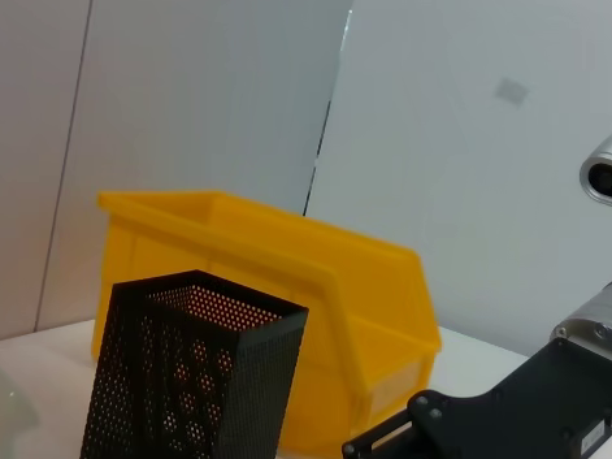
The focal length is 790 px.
<question>farther from camera: pixel <590, 204> or the yellow bin located at <285, 282>?</question>
<answer>pixel <590, 204></answer>
<question>Give me the depth of the pen holder located at <186, 399>. Report lengths in centimetres. Number only.</question>
<answer>35.4</answer>
<question>how far away is pixel <148, 425> from the camera in this shot
Report lengths in centimetres. Number only.</question>
<answer>36.3</answer>
<question>How far does the camera sit from pixel <529, 255> (centimetres)? Number only.</question>
<answer>82.8</answer>
<question>Does the gap between the lens and pixel <131, 317> exceed 70 cm? Answer yes or no.</question>
<answer>no</answer>
<question>Of pixel <74, 20> and pixel <530, 22>, which lies nearer to the camera?</question>
<answer>pixel <74, 20></answer>
<question>the camera and pixel <143, 186> more than 30 cm apart? Answer yes or no.</question>
<answer>yes</answer>
